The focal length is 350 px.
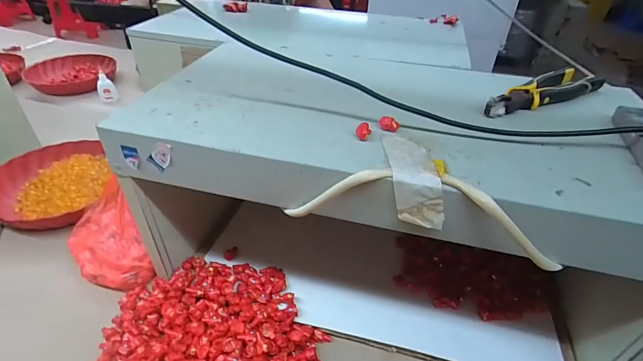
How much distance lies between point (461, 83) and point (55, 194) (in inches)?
28.85

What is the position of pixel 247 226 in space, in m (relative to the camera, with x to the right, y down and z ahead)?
(-0.127, 0.079, 0.608)

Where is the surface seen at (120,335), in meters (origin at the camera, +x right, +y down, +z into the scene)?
(-0.260, 0.200, 0.456)

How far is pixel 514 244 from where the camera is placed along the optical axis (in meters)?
0.30

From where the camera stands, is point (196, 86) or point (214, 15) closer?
point (196, 86)

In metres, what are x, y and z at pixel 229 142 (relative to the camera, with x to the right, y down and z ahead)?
(-0.089, -0.037, 0.344)

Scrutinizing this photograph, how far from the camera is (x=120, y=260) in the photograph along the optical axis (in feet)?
1.69

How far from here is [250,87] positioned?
449 mm

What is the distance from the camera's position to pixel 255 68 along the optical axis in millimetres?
477

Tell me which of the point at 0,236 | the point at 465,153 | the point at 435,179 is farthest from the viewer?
the point at 0,236

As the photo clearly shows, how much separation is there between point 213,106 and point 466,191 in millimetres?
283

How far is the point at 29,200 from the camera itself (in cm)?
66.4

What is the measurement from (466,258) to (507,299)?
3.03 inches

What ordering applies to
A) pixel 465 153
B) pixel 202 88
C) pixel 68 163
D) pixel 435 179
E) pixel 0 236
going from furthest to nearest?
pixel 68 163 > pixel 0 236 > pixel 202 88 > pixel 465 153 > pixel 435 179

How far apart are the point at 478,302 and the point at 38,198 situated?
0.79 m

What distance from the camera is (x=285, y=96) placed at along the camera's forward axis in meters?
0.44

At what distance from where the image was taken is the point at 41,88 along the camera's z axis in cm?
105.5

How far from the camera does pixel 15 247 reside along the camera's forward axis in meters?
0.63

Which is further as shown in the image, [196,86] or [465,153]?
[196,86]

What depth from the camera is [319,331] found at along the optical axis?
473 millimetres

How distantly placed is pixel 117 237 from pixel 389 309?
42.0 cm

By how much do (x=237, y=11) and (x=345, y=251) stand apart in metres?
0.58

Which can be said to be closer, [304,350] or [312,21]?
[304,350]
